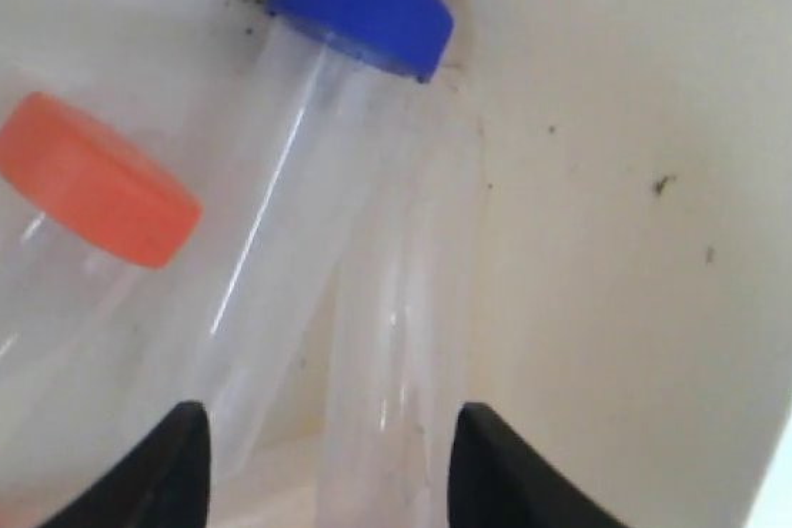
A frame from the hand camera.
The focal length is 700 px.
(1) If the photo were rotated 90 degrees clockwise, would the blue cap seen at [347, 0] appear below or above the orange-capped tube seen at [54, 239]? Return JSON.
Solution: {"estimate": "below"}
(2) Sweeping your eyes across this photo in one direction, from which side, left or right, should you start so that the blue cap seen at [347, 0] is seen before the orange-capped tube seen at [54, 239]? Return JSON.
Solution: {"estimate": "right"}
(3) Using the usual image convention with the origin at the top-left corner, which has a smaller row index: the blue cap seen at [347, 0] or the orange-red cap seen at [59, 154]? Return JSON.
Solution: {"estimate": "the blue cap"}
(4) Taking the top-left corner as the origin, which would have the minimum y pixel coordinate, the orange-capped tube seen at [54, 239] or the orange-red cap seen at [59, 154]? Return JSON.
Solution: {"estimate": "the orange-red cap"}
(5) Seen from the wrist camera, should the robot steer its gripper left or right to retreat from the orange-red cap seen at [59, 154]? Return JSON.
Solution: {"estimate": "right"}
